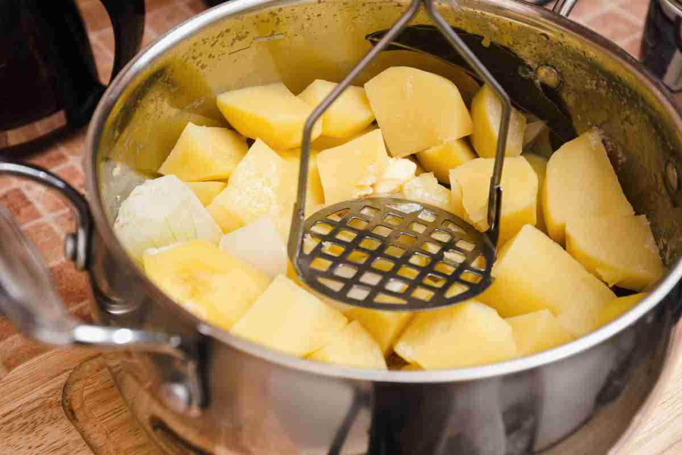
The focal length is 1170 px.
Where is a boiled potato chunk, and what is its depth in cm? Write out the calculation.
Location: (545, 282)
Edges: (495, 260), (601, 308)
Size in pixels = sqrt((601 - 495)^2 + (308 - 260)^2) = 116 px
True size: about 4.7 cm
Distance from the camera = focal length * true size / size in pixels = 1170 * 4.7 / 116 = 47.4 cm
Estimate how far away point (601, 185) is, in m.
0.518
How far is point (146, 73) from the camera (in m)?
0.491
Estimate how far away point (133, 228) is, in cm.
49.6
